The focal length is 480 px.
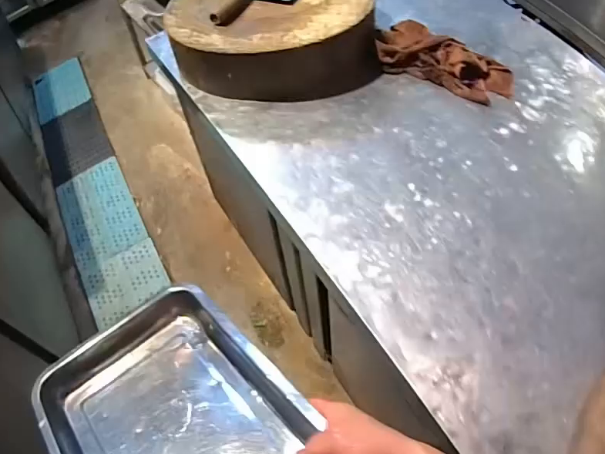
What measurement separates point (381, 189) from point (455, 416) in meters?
0.34

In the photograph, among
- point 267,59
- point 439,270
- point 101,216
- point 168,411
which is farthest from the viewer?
point 101,216

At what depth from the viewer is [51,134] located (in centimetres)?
192.9

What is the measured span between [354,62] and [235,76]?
20.7 centimetres

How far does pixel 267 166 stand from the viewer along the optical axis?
739 mm

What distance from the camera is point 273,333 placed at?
4.447 ft

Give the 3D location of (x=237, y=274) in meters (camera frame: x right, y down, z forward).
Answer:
(-0.202, 0.148, 1.471)

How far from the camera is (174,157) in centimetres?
175.0

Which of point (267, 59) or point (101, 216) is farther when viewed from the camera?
point (101, 216)

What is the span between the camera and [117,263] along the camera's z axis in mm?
1532

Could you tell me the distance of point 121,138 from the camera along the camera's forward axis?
1.85 meters

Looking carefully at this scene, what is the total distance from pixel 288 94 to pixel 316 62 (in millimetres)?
79

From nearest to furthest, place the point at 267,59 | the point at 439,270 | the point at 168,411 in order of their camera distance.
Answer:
the point at 168,411 < the point at 439,270 < the point at 267,59

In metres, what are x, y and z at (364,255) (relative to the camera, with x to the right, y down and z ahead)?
(0.084, 0.038, 0.637)

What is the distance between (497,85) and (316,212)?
0.44 m

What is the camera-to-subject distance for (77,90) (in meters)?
2.04

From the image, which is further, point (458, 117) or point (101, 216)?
point (101, 216)

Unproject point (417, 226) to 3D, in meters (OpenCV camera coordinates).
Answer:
(0.163, -0.003, 0.659)

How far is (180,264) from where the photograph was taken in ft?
4.93

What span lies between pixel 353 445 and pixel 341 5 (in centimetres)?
72.9

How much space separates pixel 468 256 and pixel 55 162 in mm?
1775

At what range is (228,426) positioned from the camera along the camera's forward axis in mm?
480
